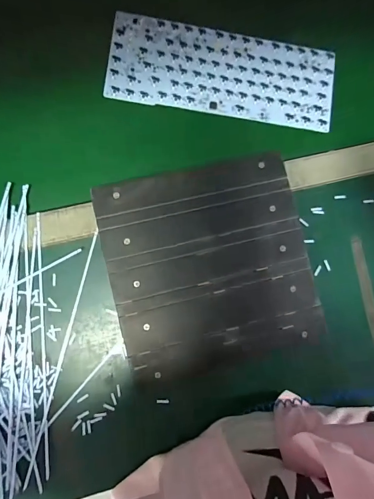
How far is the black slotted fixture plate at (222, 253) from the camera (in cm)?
42.1
